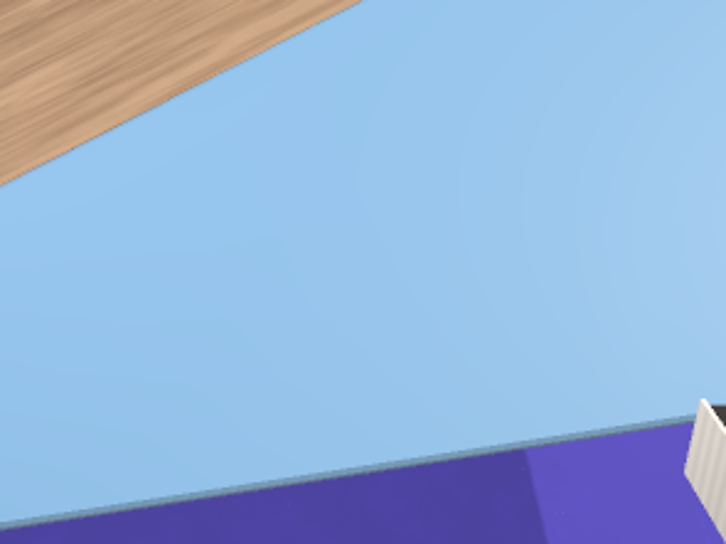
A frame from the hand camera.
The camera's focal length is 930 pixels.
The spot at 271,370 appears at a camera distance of 35 cm.
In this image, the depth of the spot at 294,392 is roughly 35 cm.
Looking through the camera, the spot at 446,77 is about 39 cm away.
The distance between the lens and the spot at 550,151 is 38 cm.
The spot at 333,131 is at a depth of 38 cm.
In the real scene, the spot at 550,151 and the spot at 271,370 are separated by 14 cm, point to point.
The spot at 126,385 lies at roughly 35 cm from the camera.
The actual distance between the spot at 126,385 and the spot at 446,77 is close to 18 cm.
